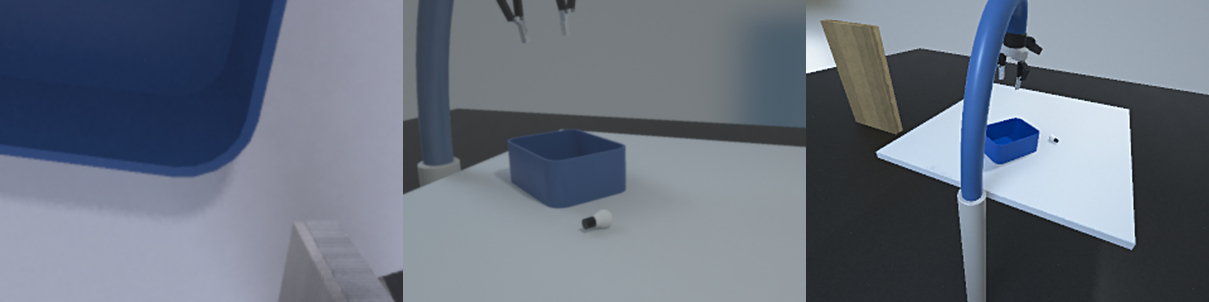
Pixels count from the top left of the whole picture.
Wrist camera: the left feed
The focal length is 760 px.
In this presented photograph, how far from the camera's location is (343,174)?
0.443m

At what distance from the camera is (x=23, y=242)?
17.79 inches

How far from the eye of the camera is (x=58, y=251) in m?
0.456

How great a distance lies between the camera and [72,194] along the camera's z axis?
439 mm

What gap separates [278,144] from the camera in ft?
1.419

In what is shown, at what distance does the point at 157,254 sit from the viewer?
0.460 m
